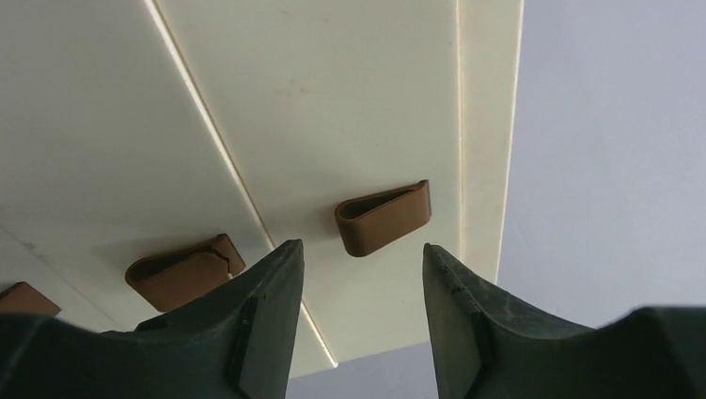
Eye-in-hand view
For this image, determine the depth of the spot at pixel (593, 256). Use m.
~0.466m
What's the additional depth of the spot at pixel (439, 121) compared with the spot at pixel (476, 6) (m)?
~0.021m
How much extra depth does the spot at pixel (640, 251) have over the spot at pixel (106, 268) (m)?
~0.318m
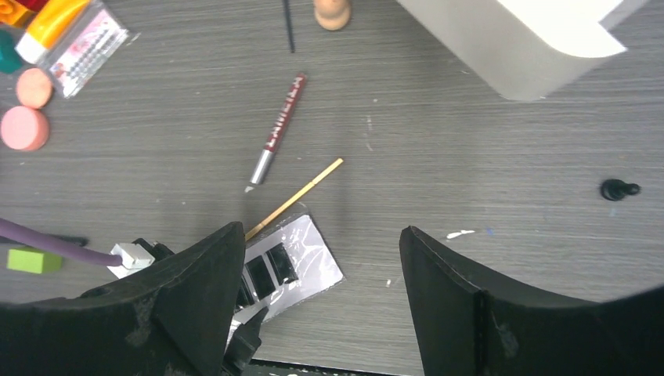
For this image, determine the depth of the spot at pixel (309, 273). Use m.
~0.369m
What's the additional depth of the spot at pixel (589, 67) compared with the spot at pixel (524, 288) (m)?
~0.063m
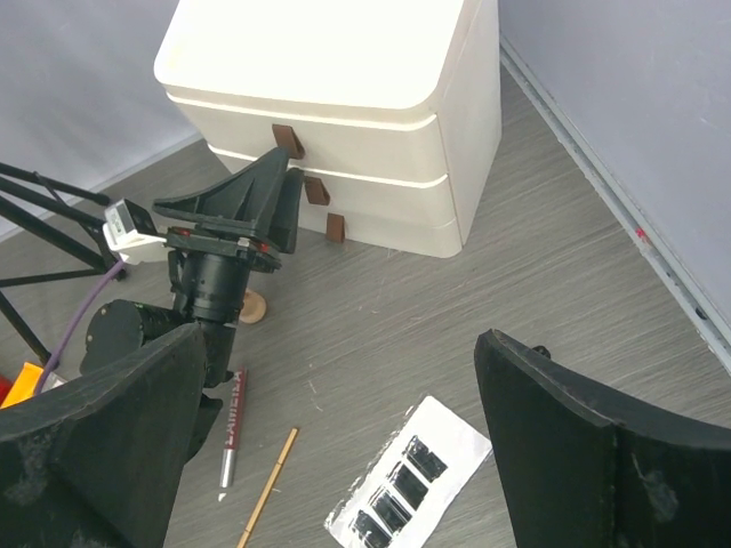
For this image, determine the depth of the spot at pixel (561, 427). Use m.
~0.092m
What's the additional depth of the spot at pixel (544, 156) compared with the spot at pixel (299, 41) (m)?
~0.183m
